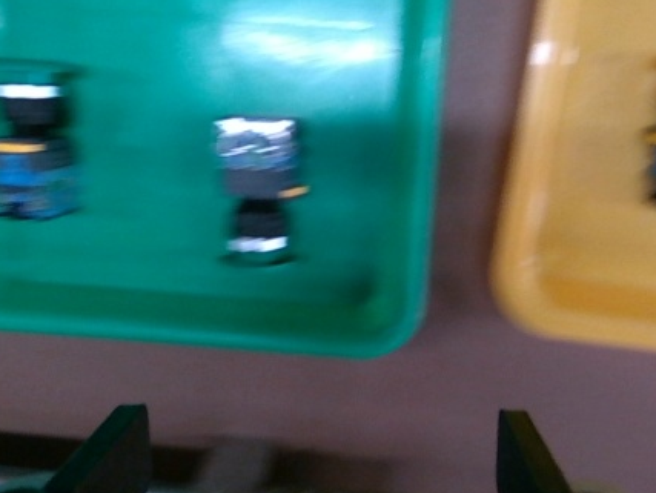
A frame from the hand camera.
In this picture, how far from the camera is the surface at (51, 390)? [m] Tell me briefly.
0.358 meters, roughly.

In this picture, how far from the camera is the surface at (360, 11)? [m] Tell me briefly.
0.290 meters, roughly.

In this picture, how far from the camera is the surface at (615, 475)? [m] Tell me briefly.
0.344 meters, roughly.

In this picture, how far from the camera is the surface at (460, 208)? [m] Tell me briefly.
0.312 meters, roughly.

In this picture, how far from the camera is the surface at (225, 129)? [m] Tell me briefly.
0.287 meters, roughly.

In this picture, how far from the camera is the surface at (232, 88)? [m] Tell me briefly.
0.307 meters, roughly.

